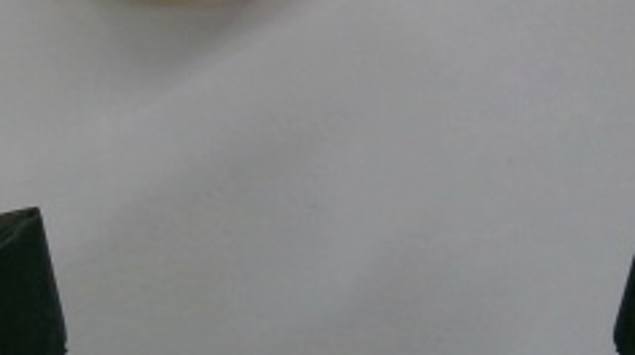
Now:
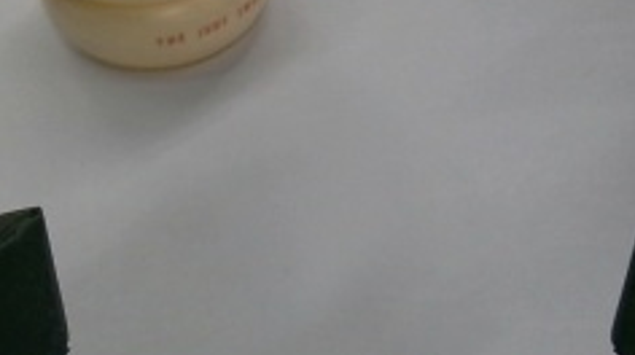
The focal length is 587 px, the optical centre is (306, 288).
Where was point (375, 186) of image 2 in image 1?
[410, 121]
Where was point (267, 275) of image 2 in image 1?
[295, 209]
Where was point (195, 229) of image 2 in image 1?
[218, 160]
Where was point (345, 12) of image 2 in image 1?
out of view
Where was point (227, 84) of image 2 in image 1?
[253, 13]
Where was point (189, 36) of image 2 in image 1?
out of view
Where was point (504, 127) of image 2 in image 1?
[548, 64]
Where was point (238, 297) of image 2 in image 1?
[264, 230]
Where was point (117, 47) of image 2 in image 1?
out of view
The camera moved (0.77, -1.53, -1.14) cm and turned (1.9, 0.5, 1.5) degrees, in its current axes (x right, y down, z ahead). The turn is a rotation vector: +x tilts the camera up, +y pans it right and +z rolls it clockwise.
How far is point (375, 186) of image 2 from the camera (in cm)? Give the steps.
Match in image 1: (410, 121)
Lens distortion: small
Corrected for the turn = (410, 121) rotated by (-1.9, -0.5, -1.5) degrees = (400, 140)
Parallax in y = 140 - 186 = -46 px
Pixels from centre = 140 - 288 = -148 px
Depth = (focal length * move down - pixels from centre * move ahead) / parallax = (587 * (-1.53) - (-148) * (-1.14)) / (-46) = (-898.11 - 168.72) / (-46) = -1066.83 / (-46) = 23.2 cm
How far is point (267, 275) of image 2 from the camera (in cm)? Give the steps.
Match in image 1: (295, 209)
Lens distortion: small
Corrected for the turn = (295, 209) rotated by (-1.9, -0.5, -1.5) degrees = (288, 229)
Parallax in y = 229 - 275 = -46 px
Pixels from centre = 229 - 288 = -59 px
Depth = (focal length * move down - pixels from centre * move ahead) / parallax = (587 * (-1.53) - (-59) * (-1.14)) / (-46) = (-898.11 - 67.26) / (-46) = -965.37 / (-46) = 21.0 cm
